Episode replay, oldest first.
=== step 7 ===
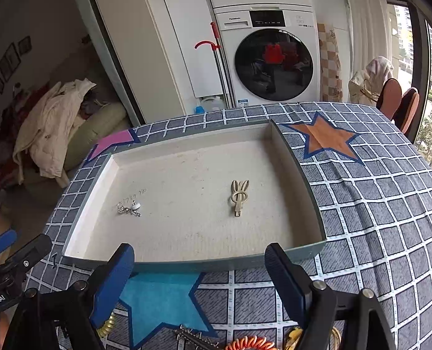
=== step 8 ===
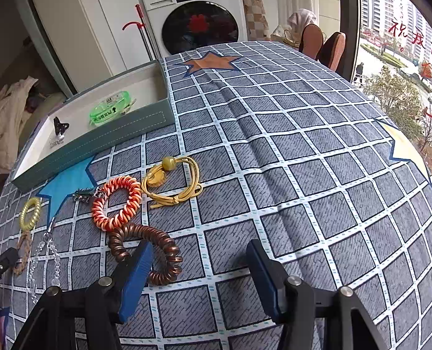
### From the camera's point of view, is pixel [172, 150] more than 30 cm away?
no

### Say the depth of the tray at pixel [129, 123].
20.3 cm

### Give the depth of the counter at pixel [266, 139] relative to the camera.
18.7 cm

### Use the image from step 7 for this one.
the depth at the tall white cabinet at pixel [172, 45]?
92.4 cm

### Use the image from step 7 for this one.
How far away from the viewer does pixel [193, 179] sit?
26.5 cm

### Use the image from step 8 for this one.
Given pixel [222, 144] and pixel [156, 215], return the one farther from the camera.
pixel [222, 144]

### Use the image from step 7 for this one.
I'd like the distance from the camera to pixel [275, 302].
13.5 cm

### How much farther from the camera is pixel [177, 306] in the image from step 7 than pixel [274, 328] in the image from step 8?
5.8 cm

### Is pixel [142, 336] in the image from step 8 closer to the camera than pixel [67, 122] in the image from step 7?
yes

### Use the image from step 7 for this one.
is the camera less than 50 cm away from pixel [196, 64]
no

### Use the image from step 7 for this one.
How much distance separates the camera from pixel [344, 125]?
31.1 cm

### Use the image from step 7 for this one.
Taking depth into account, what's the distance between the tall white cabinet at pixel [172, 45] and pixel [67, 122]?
74.2 cm

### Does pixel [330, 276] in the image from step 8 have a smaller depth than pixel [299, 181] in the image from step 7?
yes

